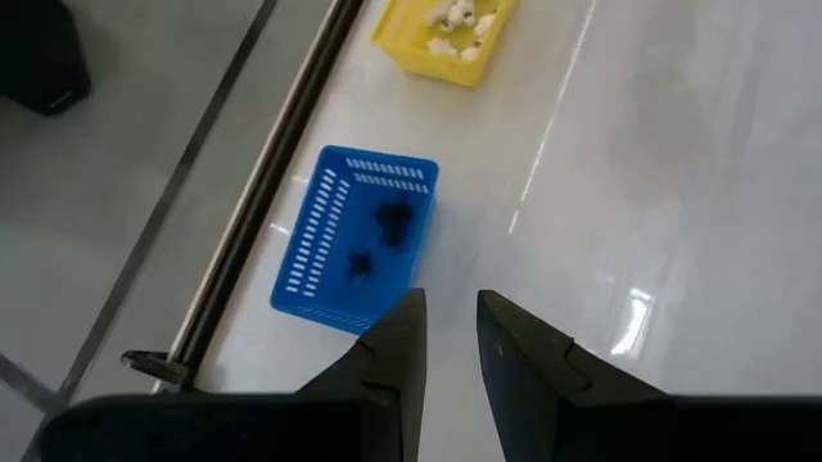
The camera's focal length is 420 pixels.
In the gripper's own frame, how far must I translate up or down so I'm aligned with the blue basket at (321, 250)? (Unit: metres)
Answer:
Down: 0.094 metres.
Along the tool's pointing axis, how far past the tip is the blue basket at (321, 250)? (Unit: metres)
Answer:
Roughly 0.270 metres.
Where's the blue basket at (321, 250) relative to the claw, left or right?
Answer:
Left.
